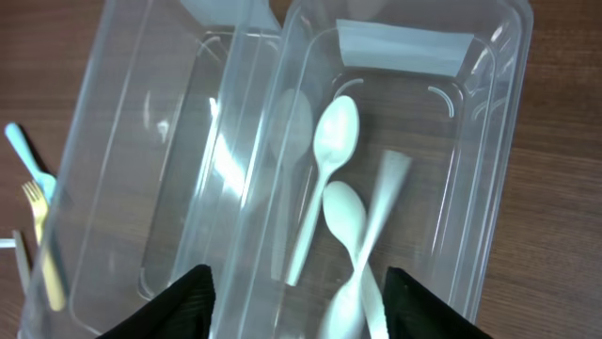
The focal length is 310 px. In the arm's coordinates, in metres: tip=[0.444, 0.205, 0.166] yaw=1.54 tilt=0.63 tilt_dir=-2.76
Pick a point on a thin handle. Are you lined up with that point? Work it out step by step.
Thin handle: pixel (308, 226)
Spot straight below the gripper: (354, 238)
Offset right in the image: about -0.040 m
Offset up in the image: about 0.009 m
Image right, in the arm's axes = (cos(yaw), sin(yaw)) = (cos(1.54), sin(1.54)) = (0.031, 1.000)
Image up, in the arm's axes = (-sin(yaw), cos(yaw)) = (-1.000, 0.031)
Move = offset right * image right + offset up * image up = -0.040 * (0.031, 1.000) + 0.009 * (-1.000, 0.031) = (-0.010, -0.040) m
Target = tip + move = (0.444, 0.205) + (-0.010, -0.040) = (0.434, 0.165) m
Distance to move = sqrt((-0.010)^2 + (-0.040)^2) = 0.041 m
Lined up (within 0.02 m)? 0.041 >= 0.02, so no
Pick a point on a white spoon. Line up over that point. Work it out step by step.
White spoon: pixel (337, 130)
Spot straight below the gripper: (354, 238)
Offset right in the image: about -0.012 m
Offset up in the image: about 0.090 m
Image right, in the arm's axes = (cos(yaw), sin(yaw)) = (cos(1.54), sin(1.54)) = (0.031, 1.000)
Image up, in the arm's axes = (-sin(yaw), cos(yaw)) = (-1.000, 0.031)
Move = offset right * image right + offset up * image up = -0.012 * (0.031, 1.000) + 0.090 * (-1.000, 0.031) = (-0.090, -0.009) m
Target = tip + move = (0.444, 0.205) + (-0.090, -0.009) = (0.354, 0.196) m
Distance to move = sqrt((-0.090)^2 + (-0.009)^2) = 0.090 m
Lined up to begin with (within 0.02 m)? 0.090 >= 0.02, so no
